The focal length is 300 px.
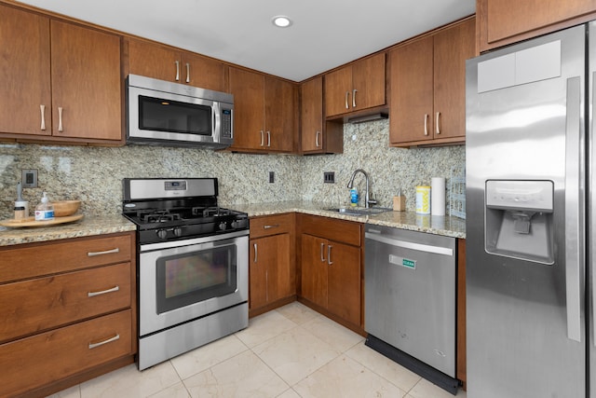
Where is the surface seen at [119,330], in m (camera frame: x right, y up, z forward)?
(-1.10, -0.81, 1.82)

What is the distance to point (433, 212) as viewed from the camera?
7.31ft

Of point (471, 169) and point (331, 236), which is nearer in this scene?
point (471, 169)

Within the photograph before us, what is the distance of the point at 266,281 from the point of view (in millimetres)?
2574

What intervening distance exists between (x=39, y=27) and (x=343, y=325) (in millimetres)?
2916

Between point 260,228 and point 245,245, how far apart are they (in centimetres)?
22

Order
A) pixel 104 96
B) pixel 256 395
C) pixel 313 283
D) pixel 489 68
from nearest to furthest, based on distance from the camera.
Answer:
pixel 489 68 → pixel 256 395 → pixel 104 96 → pixel 313 283

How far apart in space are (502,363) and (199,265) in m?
1.82

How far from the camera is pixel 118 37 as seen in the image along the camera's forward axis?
6.77 ft

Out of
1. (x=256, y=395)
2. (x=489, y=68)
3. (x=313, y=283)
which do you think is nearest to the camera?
(x=489, y=68)

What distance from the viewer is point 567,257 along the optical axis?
1.16 m

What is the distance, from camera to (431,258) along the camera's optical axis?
5.71ft

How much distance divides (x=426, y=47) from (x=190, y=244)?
2.14m

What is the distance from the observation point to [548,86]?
1.19m

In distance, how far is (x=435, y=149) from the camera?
2359 millimetres

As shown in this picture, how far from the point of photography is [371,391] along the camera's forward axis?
170 centimetres

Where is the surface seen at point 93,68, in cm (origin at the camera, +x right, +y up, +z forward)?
(-137, 87, 197)

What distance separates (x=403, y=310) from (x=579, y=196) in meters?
1.13

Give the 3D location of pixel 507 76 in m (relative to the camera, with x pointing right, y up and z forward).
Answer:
(0.92, 0.54, 1.30)

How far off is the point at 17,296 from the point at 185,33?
1.87m

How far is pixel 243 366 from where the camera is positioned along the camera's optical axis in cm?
192

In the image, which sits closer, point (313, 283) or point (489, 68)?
point (489, 68)

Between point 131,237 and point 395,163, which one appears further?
point 395,163
